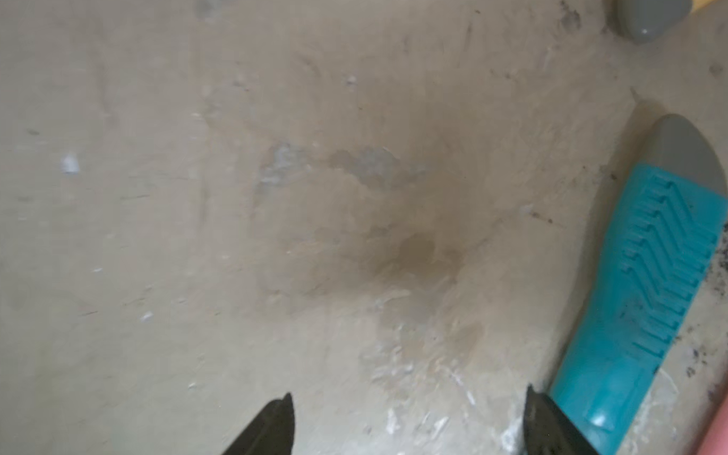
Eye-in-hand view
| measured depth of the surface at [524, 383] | 0.13 m |
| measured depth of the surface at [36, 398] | 0.17 m |
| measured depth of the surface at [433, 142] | 0.14 m |
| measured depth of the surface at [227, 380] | 0.15 m |
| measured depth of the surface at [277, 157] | 0.15 m |
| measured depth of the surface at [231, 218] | 0.15 m |
